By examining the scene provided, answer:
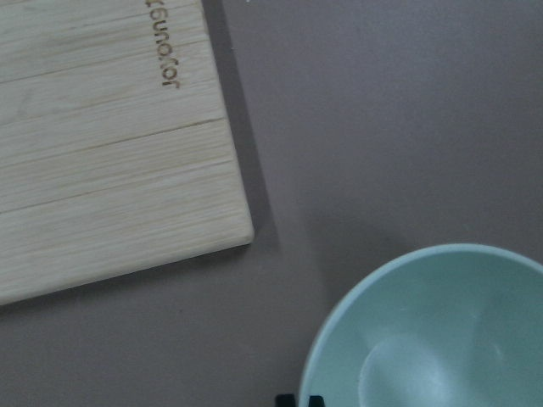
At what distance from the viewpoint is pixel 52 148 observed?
0.195 metres

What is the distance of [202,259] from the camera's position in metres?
0.203

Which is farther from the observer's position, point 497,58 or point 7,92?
point 497,58

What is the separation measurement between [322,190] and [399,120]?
0.059 meters

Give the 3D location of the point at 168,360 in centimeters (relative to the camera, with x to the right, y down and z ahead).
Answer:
(-5.1, 7.6, 19.4)

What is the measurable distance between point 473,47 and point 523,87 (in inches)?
1.45

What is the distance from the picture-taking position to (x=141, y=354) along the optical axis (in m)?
0.194

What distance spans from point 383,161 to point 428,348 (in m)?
0.098

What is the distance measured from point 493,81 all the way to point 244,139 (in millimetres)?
147

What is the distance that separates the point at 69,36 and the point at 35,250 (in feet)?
0.369

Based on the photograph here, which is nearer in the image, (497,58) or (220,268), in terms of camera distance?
(220,268)

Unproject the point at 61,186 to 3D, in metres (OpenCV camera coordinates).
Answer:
(-0.102, -0.009, 0.192)

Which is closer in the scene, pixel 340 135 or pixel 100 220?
pixel 100 220

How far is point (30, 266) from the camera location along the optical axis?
0.184m

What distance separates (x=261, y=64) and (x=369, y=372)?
0.566ft

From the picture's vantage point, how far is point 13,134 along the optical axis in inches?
7.70

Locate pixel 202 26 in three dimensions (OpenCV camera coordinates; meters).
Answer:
(-0.037, -0.096, 0.210)

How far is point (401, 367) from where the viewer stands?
0.194 meters

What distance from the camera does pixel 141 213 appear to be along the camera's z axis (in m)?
0.191

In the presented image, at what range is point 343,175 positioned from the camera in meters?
0.214

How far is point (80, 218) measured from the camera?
0.189 m
